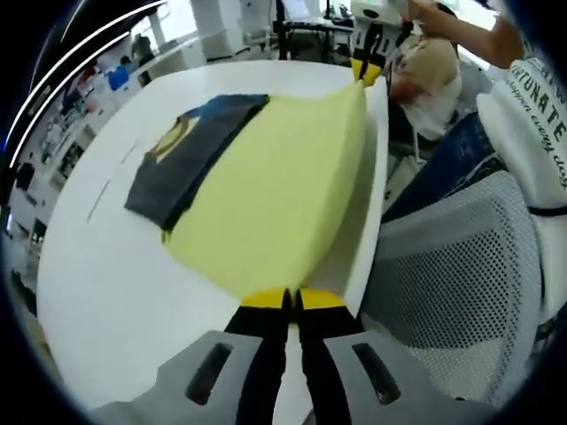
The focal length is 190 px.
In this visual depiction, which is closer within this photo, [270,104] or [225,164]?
[225,164]

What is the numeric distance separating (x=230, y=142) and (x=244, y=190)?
4.22 inches

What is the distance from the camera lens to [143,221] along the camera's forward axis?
0.236 meters

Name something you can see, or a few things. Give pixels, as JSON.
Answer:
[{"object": "smooth white table", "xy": [115, 292]}]

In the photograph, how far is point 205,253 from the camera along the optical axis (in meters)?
0.202

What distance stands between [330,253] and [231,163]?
0.182 m

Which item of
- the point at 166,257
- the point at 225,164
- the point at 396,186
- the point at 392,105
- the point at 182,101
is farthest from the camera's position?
the point at 396,186

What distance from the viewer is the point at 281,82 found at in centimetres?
40.3

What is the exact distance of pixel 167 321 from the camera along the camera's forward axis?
0.546ft

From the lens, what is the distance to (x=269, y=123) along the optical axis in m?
0.284

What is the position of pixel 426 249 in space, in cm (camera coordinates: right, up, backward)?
(14.1, -4.2, -15.6)

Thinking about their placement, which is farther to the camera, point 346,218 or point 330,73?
point 330,73

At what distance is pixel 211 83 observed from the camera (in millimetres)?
457

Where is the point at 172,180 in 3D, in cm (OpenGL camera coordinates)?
(-18.7, 4.5, -25.1)

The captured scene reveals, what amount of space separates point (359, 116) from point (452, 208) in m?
0.167

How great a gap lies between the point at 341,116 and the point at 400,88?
0.561 m

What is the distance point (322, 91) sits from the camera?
14.51 inches

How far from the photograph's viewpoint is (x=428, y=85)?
42.4 centimetres
